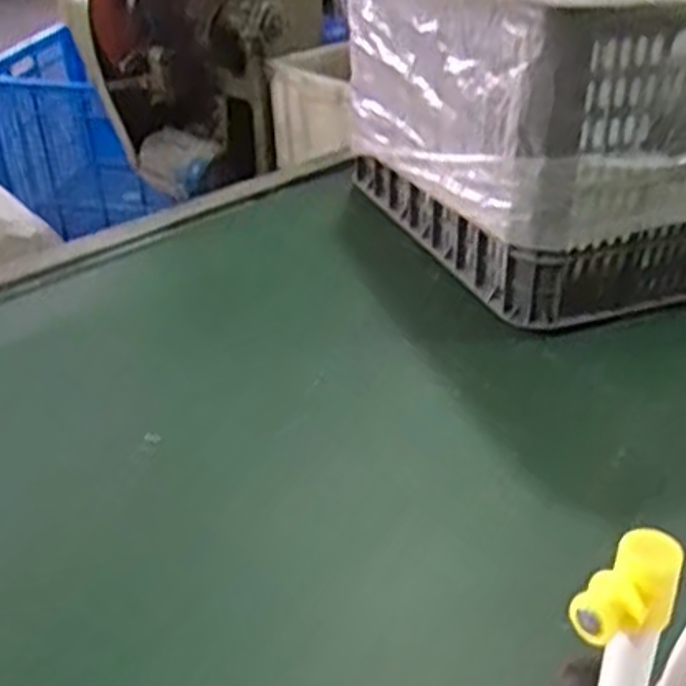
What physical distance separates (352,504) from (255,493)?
10.0 centimetres

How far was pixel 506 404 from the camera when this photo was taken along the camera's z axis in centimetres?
105.4

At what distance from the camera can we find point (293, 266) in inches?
54.27

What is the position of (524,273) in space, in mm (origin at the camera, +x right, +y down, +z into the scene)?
(224, -85, 1167)

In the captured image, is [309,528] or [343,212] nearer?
[309,528]

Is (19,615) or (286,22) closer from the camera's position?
(19,615)

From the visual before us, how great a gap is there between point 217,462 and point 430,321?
1.234 feet

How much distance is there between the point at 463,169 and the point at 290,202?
0.454 m

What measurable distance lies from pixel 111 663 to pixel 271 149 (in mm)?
1585

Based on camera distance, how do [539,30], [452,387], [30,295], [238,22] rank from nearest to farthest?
1. [539,30]
2. [452,387]
3. [30,295]
4. [238,22]

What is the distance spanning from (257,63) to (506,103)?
1131 mm

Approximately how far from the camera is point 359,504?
94.4cm

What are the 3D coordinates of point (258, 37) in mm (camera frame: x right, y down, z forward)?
(-173, -631, 2024)

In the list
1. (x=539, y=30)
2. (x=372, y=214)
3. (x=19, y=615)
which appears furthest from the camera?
(x=372, y=214)

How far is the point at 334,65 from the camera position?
197.5 centimetres

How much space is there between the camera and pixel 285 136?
210.4 centimetres

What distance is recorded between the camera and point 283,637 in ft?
2.643

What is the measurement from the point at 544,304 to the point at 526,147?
7.92 inches

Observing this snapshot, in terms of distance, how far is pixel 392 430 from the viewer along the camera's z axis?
1.039m

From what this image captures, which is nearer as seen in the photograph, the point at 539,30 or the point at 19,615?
the point at 19,615

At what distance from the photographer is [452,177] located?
123.3 cm

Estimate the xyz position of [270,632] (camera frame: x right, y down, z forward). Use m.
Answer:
(-0.063, 0.251, 0.812)

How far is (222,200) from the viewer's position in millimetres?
1569
